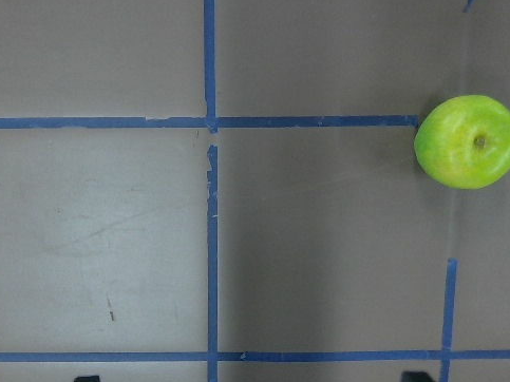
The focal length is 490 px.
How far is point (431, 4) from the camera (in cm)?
44.9
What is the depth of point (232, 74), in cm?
45.9
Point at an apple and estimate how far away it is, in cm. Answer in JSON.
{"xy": [468, 140], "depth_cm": 40.3}
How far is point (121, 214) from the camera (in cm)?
48.0
